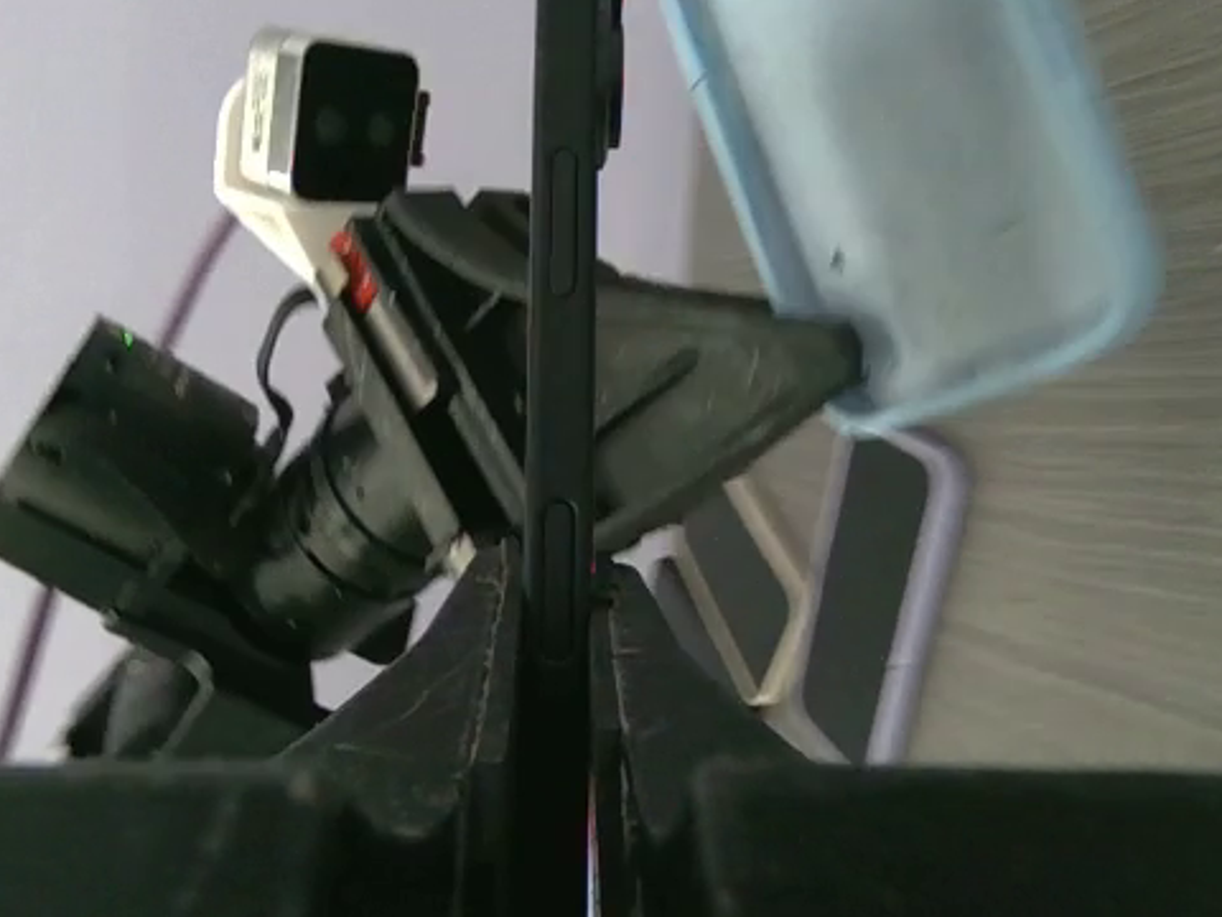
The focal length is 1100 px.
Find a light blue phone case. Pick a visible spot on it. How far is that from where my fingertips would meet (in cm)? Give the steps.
Where the fingertips would meet: pixel (558, 584), depth ≈ 14.9 cm
Light blue phone case: pixel (894, 80), depth ≈ 21.0 cm
Forward = object depth − fingertip depth = 21.0 − 14.9 = 6.1 cm
Right of the fingertips ≈ 6.3 cm
Down from the fingertips ≈ -9.0 cm
Total distance = √(forward² + right² + down²) = √(6.1² + 6.3² + (-9.0)²) = 12.6 cm
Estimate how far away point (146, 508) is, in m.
0.296
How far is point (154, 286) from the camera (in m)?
0.698
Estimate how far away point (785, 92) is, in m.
0.230
